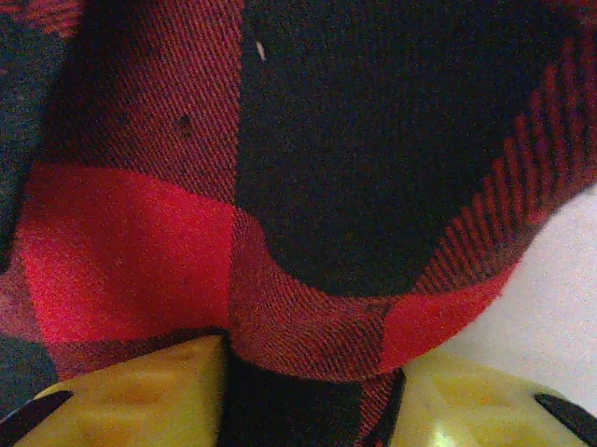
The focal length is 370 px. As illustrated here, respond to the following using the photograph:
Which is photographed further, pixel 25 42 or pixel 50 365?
pixel 50 365

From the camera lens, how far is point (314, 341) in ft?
0.217

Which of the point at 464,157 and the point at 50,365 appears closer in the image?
the point at 464,157

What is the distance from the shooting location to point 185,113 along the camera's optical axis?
0.219 ft

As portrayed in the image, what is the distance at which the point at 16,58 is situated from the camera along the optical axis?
62 millimetres

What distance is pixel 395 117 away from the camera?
0.048 meters

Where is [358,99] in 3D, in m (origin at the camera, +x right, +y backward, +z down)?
(0.008, -0.048, -0.016)

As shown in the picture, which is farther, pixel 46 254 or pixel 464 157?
pixel 46 254

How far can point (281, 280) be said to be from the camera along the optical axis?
2.51 inches

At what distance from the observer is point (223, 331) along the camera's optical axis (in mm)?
82

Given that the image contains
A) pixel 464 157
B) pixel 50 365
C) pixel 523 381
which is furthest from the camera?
pixel 50 365

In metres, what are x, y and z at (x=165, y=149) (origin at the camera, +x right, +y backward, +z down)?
(-0.025, -0.071, -0.014)

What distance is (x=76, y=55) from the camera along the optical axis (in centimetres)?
6.4

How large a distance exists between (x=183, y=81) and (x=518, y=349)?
8.8 cm

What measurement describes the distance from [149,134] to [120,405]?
4.9cm

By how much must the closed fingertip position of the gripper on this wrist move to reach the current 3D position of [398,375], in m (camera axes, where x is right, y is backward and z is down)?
(0.019, 0.020, -0.003)

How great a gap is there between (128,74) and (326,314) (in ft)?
0.184

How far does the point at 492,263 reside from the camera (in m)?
0.054

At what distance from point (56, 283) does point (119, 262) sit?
0.015 meters

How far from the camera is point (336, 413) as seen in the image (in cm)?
7.6

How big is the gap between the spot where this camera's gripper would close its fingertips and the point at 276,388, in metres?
0.017

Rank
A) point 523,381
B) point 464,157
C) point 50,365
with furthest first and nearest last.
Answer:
point 50,365 → point 523,381 → point 464,157

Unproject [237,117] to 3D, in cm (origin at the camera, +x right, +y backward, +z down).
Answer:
(-1.0, -6.4, -1.9)

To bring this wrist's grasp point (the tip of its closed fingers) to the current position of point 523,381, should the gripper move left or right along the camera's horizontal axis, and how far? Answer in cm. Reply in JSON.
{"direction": "right", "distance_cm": 4.1}

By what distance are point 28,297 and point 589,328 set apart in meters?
0.120
